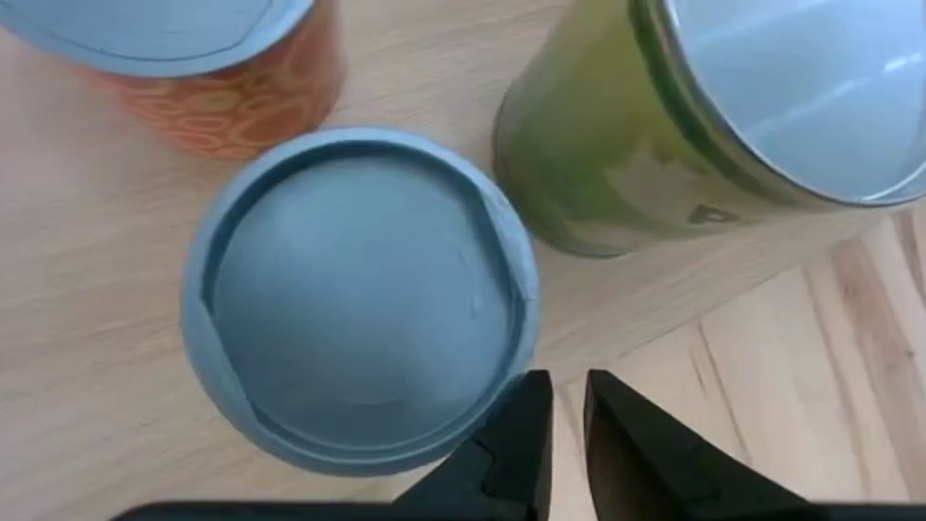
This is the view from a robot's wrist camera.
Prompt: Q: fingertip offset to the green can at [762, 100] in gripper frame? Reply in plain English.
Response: To get to the green can at [762, 100]: 2.3 centimetres right, 5.6 centimetres up and 1.6 centimetres back.

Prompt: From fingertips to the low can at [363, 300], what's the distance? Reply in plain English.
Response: Something like 4.5 centimetres.

